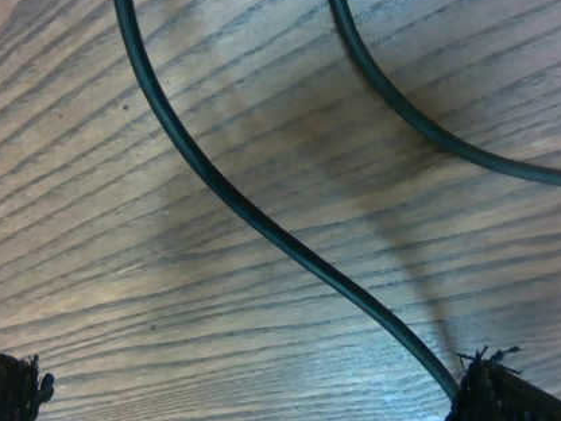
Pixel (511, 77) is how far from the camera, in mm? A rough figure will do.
129 mm
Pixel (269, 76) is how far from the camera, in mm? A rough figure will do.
138 mm
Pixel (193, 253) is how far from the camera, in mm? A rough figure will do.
161 mm
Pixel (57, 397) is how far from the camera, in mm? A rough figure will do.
195 mm
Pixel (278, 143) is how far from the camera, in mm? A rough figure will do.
144 mm
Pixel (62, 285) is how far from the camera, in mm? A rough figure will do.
175 mm
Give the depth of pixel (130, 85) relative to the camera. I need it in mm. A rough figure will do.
145 mm
